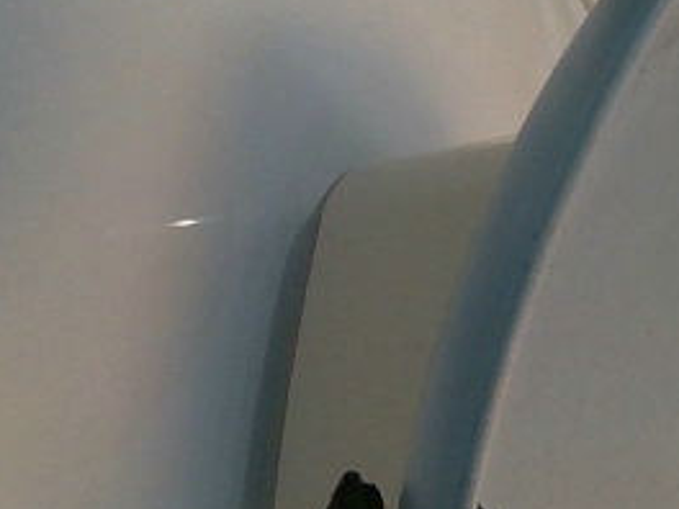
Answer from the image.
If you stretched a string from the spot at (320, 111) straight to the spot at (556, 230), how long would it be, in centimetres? Best guess: 43.1cm.
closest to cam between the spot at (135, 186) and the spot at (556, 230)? Looks like the spot at (556, 230).
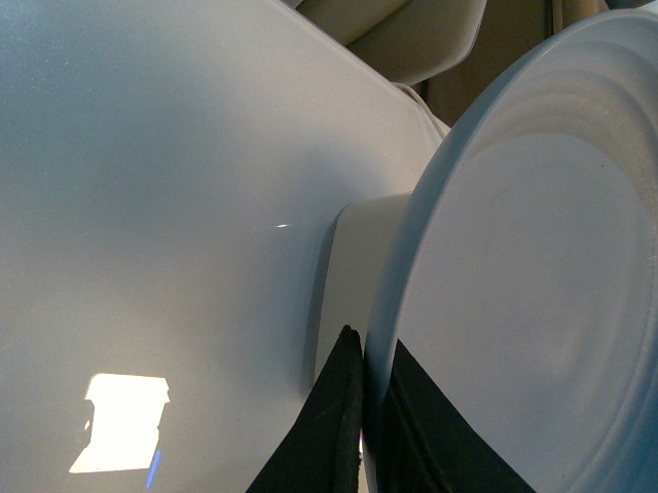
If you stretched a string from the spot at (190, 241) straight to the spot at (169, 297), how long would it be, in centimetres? Best guess: 5.4cm.
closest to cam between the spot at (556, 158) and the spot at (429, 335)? Looks like the spot at (429, 335).
